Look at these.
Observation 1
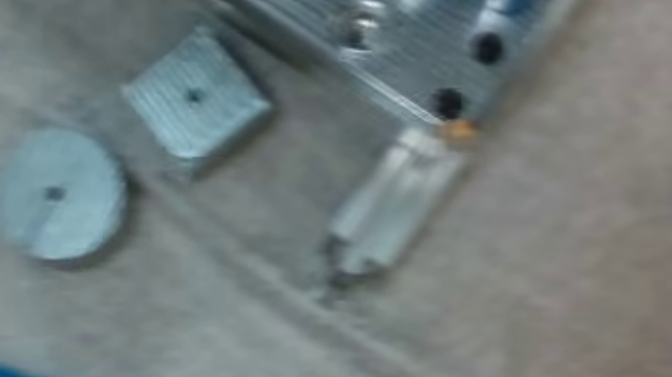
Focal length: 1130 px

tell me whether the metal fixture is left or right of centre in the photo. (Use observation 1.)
Left.
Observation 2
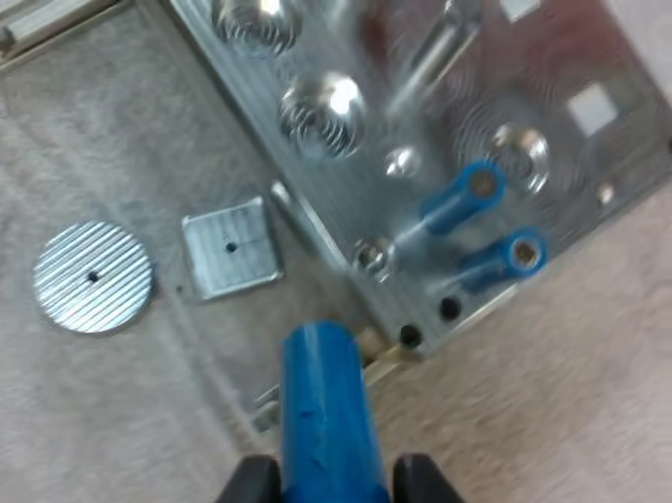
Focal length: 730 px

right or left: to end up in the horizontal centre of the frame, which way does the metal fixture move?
Right.
